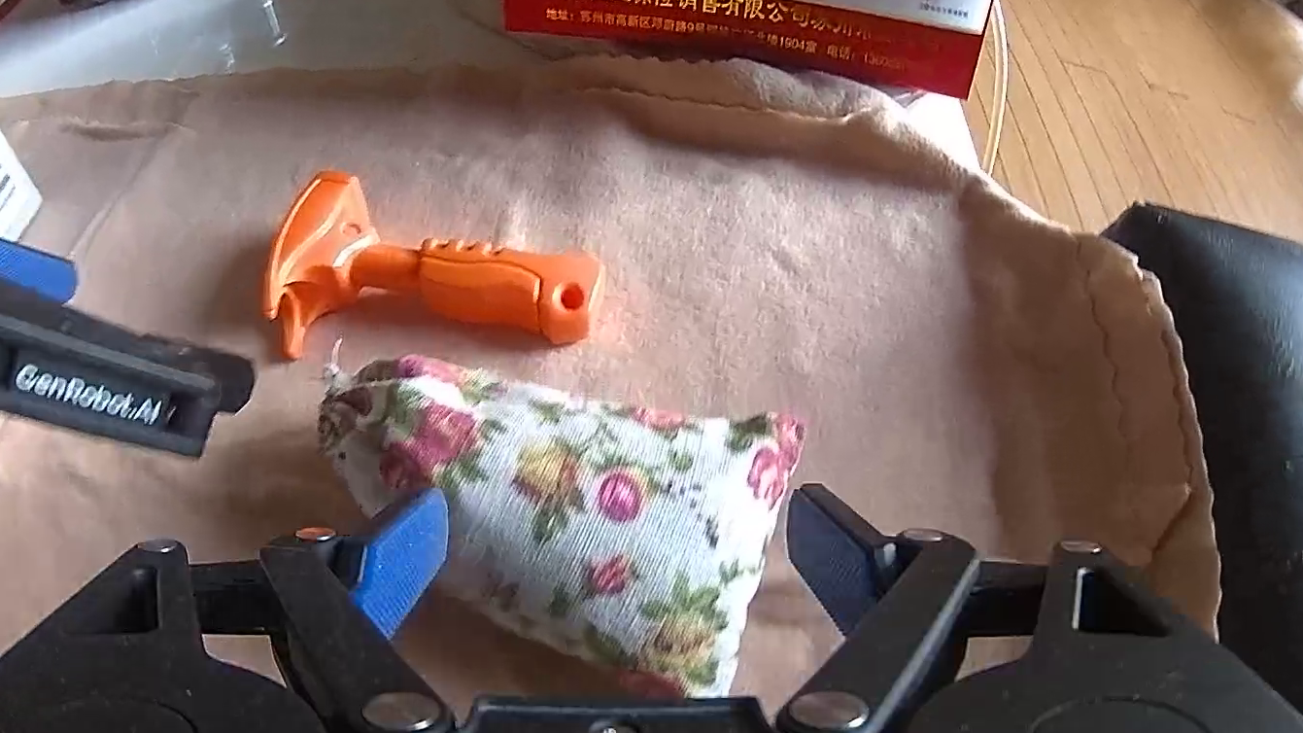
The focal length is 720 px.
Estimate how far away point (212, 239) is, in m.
0.316
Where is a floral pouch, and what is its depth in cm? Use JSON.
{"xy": [609, 530], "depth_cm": 18.3}
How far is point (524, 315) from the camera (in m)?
0.265
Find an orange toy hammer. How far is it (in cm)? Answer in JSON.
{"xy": [328, 254], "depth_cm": 26.9}
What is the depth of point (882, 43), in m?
0.298
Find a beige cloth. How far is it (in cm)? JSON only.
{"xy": [981, 367], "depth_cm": 26.3}
